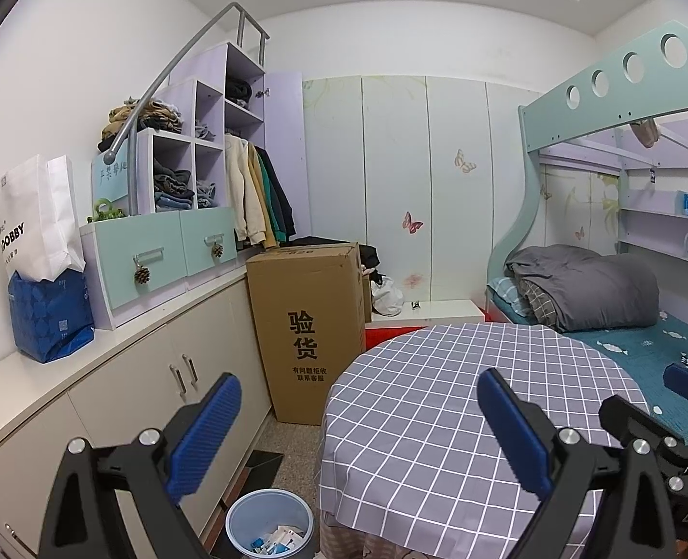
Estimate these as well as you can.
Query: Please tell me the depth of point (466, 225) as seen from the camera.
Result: 1.70m
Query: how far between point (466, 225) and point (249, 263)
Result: 1.28m
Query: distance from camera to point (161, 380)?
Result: 0.68m
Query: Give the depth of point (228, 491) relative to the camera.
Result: 0.86m
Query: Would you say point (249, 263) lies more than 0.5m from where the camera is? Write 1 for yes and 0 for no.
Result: 1
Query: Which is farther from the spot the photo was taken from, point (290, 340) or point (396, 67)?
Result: Point (396, 67)
